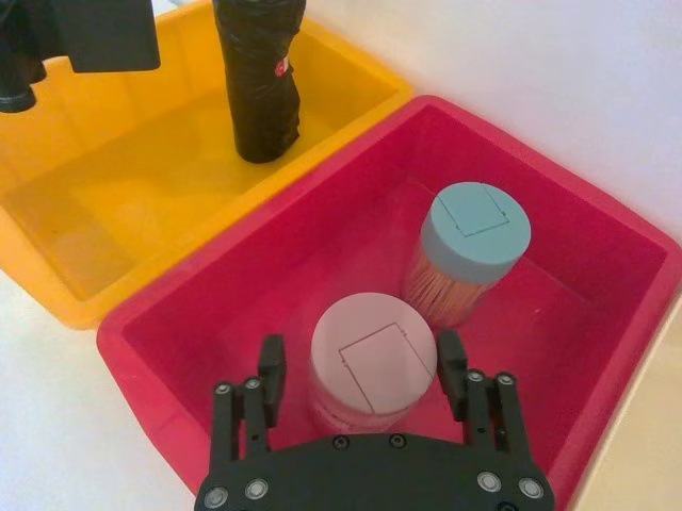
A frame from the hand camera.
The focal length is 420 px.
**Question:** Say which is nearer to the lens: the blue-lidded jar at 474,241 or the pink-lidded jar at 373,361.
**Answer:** The pink-lidded jar

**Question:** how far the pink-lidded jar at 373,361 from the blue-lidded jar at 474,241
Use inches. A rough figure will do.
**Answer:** 3in

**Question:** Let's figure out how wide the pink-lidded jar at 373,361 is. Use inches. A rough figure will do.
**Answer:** 2in

